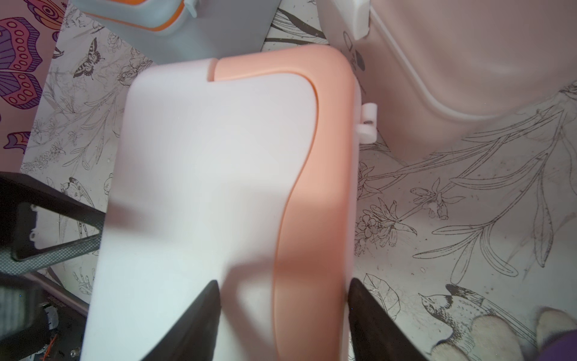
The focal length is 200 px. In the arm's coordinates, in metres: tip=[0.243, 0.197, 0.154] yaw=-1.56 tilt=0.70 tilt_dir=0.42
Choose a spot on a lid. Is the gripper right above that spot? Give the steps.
Lid: pixel (487, 55)
Where the gripper would land: (284, 292)
Offset right in the image ≈ 0.086 m
Offset up in the image ≈ 0.093 m
Image right, in the arm's axes = (cos(yaw), sin(yaw)) = (cos(-1.56), sin(-1.56)) = (0.011, -1.000)
Image up, in the arm's axes = (-sin(yaw), cos(yaw)) = (1.000, 0.011)
Move = offset right * image right + offset up * image up = 0.086 * (0.011, -1.000) + 0.093 * (1.000, 0.011) = (0.094, -0.085) m
Target = tip + move = (0.243, 0.197) + (0.094, -0.085) = (0.337, 0.112) m
Distance to move = sqrt(0.094^2 + (-0.085)^2) = 0.127 m
Lined up (within 0.02 m)? 0.127 >= 0.02, so no
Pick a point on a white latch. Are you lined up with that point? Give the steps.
White latch: pixel (365, 129)
Where the gripper would land: (284, 292)
Offset right in the image ≈ 0.040 m
Offset up in the image ≈ 0.073 m
Image right, in the arm's axes = (cos(yaw), sin(yaw)) = (cos(-1.56), sin(-1.56)) = (0.011, -1.000)
Image up, in the arm's axes = (-sin(yaw), cos(yaw)) = (1.000, 0.011)
Move = offset right * image right + offset up * image up = 0.040 * (0.011, -1.000) + 0.073 * (1.000, 0.011) = (0.073, -0.039) m
Target = tip + move = (0.243, 0.197) + (0.073, -0.039) = (0.316, 0.158) m
Distance to move = sqrt(0.073^2 + (-0.039)^2) = 0.083 m
Lined up (within 0.02 m)? 0.083 >= 0.02, so no
